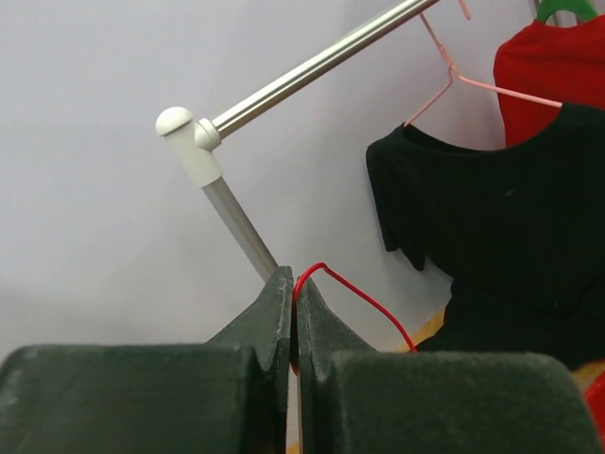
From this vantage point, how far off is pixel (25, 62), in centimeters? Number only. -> 45.7
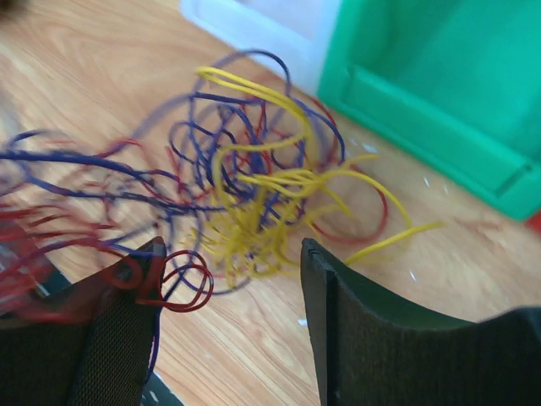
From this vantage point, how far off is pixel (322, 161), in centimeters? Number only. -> 23.5
